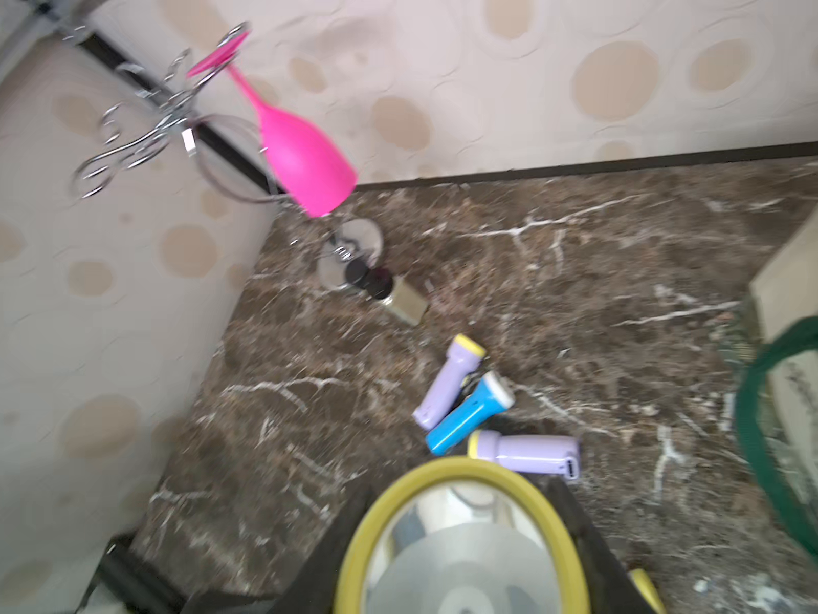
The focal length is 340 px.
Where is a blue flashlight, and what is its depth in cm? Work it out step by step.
Location: (490, 399)
Endpoints: (434, 454), (504, 383)
Apparent span = sqrt((504 - 434)^2 + (454 - 383)^2) = 100 px
Actual span ≈ 12.0 cm
Distance from the camera = focal length * actual span / apparent span = 340 * 12.0 / 100 = 40.8 cm
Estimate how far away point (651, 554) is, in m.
0.335
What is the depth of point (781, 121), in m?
0.424
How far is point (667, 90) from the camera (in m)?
0.431
